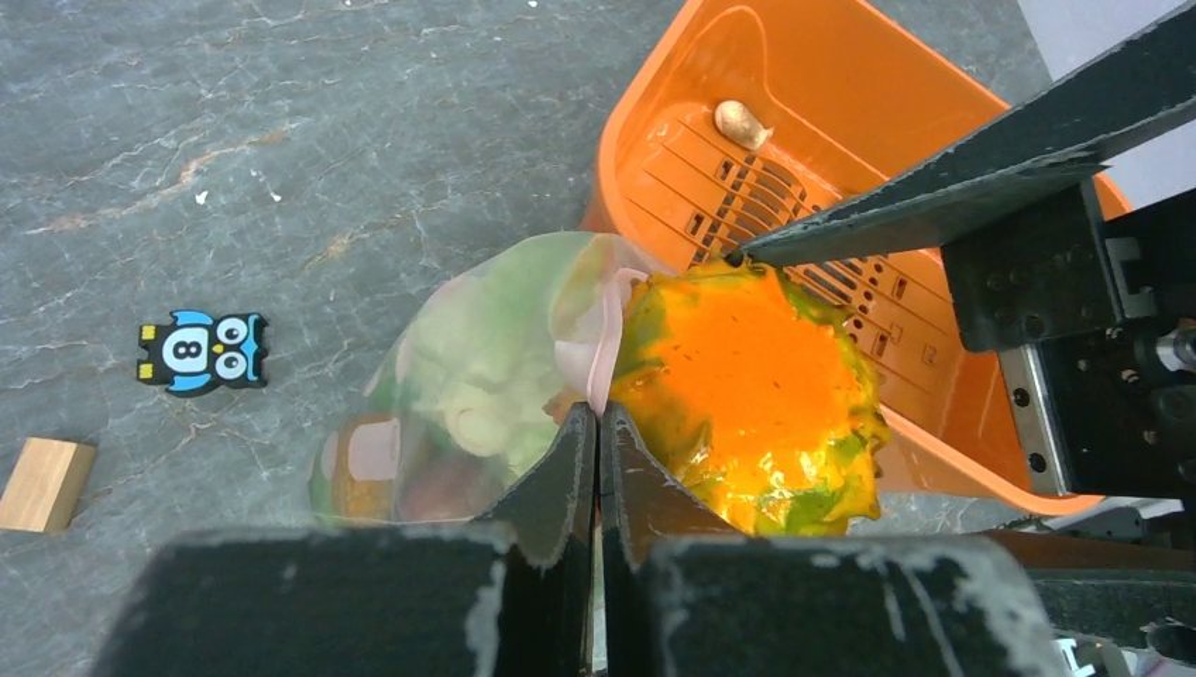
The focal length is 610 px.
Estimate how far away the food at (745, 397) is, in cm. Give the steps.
True size ≈ 6.8 cm
Opposite edges: (613, 383), (878, 412)
Size in pixels = √((878 - 613)² + (412 - 383)²) = 267 px
Distance = focal length × true size / size in pixels = 610 × 6.8 / 267 = 15.5 cm
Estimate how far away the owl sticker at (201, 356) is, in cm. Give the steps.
True size ≈ 5.2 cm
Opposite edges: (201, 394), (203, 314)
Size in pixels = √((203 - 201)² + (394 - 314)²) = 80 px
Distance = focal length × true size / size in pixels = 610 × 5.2 / 80 = 39.6 cm
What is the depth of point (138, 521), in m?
0.37
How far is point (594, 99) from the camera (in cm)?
54.0
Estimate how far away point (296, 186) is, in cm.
44.6
